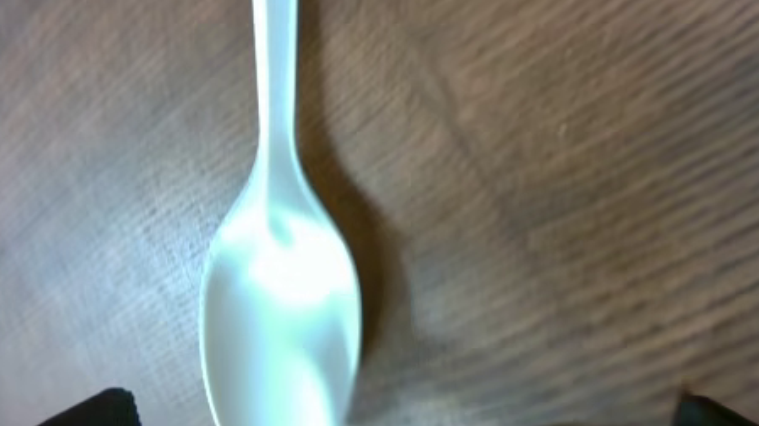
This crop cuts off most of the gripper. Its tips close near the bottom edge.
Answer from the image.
**Question:** The white spoon at [281, 298] within 8 centimeters of the fingers' ends?
**Answer:** yes

